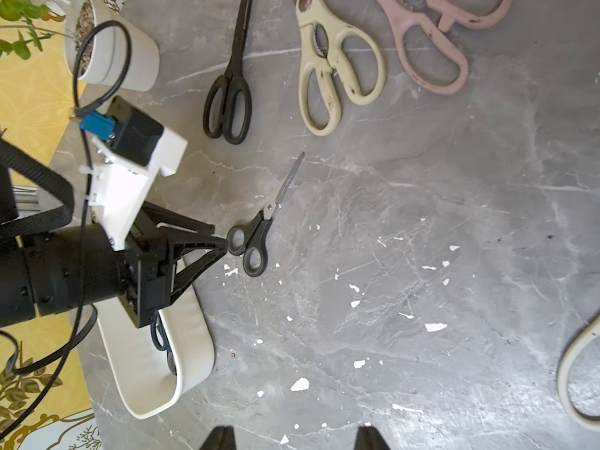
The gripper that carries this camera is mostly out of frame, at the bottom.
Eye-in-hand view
How does the arm need to move the fingertips, in the gripper frame, to reach the black scissors seen at (x=229, y=82)? Report lengths in cm. -> left 6.6 cm, up 9.9 cm, forward 34.4 cm
Does the long pale-pink plastic scissors seen at (x=402, y=18) appear on the right-hand side relative to the gripper? Yes or no? -> yes
How far laterally do the gripper fingers have to travel to be aligned with the cream scissors seen at (x=311, y=10)? Report lengths in cm. -> right 2.1 cm
Does the TCP fall short of the long pale-pink plastic scissors seen at (x=402, y=18) after 10 cm along its heading? Yes or no? -> yes
How much more must the gripper move forward for its fingers to be level with the cream scissors seen at (x=311, y=10)? Report lengths in cm. -> 29.5 cm
Using the camera on the wrist, should the hand be nudged up or down to point right at the long pale-pink plastic scissors seen at (x=402, y=18)? -> up
